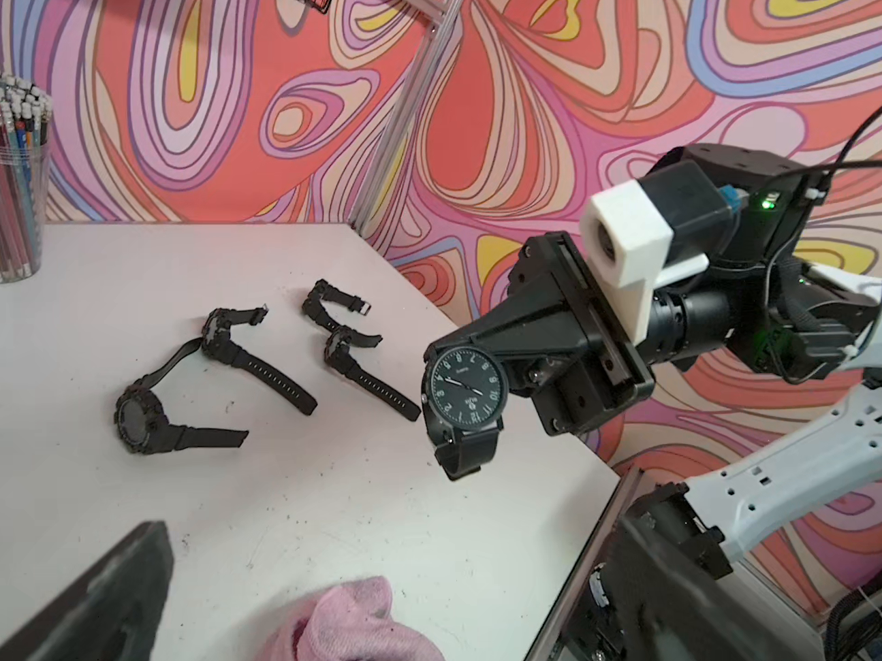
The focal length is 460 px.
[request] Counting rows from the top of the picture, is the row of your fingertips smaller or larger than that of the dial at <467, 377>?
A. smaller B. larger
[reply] B
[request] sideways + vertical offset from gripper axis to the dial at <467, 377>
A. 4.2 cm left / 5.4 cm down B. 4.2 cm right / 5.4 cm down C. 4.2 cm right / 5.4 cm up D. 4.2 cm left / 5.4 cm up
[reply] B
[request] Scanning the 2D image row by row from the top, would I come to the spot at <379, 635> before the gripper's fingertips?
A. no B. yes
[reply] A
